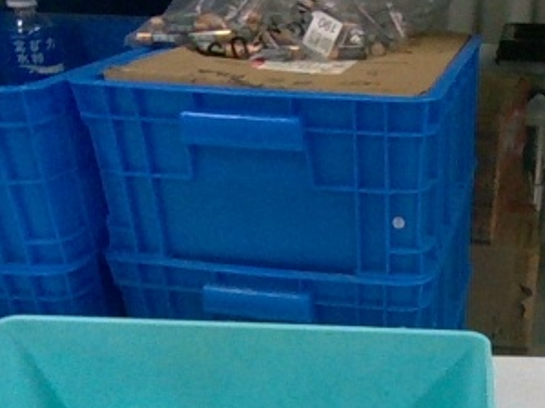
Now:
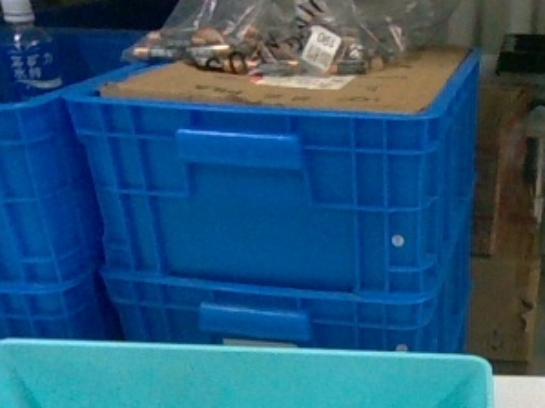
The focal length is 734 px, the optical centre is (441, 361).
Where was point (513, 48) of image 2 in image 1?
[512, 36]
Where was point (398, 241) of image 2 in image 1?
[399, 223]
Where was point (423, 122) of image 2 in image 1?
[424, 105]
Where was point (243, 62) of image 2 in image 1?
[245, 47]
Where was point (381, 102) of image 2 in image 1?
[382, 86]
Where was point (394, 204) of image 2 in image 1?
[395, 187]
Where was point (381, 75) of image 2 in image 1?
[382, 60]
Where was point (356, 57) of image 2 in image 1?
[357, 42]
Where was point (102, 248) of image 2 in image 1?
[106, 230]
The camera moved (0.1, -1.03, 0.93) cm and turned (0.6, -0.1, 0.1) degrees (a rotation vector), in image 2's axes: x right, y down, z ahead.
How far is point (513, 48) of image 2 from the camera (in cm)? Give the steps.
Match in image 1: (512, 36)
Lens distortion: small
Without the rotation = (512, 36) rotated by (-0.6, 0.1, -0.1) degrees = (512, 45)
Disparity in y = 45 - 48 = -3 px, too small to triangulate
Estimated depth ≈ 160.1 cm
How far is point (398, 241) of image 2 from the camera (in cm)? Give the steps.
Match in image 1: (399, 223)
Lens distortion: small
Without the rotation = (399, 223) rotated by (-0.6, 0.1, -0.1) degrees = (400, 231)
Disparity in y = 231 - 241 = -10 px
Pixels from centre = 231 - 361 = -130 px
Depth = (focal length × move down - pixels from centre × move ahead) / disparity = (734 × (-1.03) - (-130) × 0.93) / (-10) = (-756.02 - (-120.9)) / (-10) = -635.12 / (-10) = 63.5 cm
